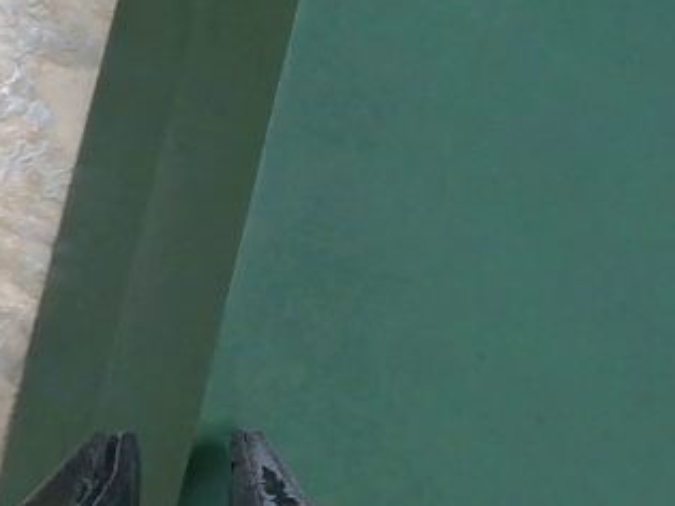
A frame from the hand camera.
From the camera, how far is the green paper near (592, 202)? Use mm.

That's 213 mm.

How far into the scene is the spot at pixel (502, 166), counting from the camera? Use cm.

Depth: 19.8 cm.

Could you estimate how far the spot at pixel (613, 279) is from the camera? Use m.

That's 0.216 m.

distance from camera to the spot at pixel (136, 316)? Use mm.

Around 182 mm.

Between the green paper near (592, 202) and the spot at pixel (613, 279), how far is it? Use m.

0.019 m

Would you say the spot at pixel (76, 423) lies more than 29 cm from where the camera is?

No.

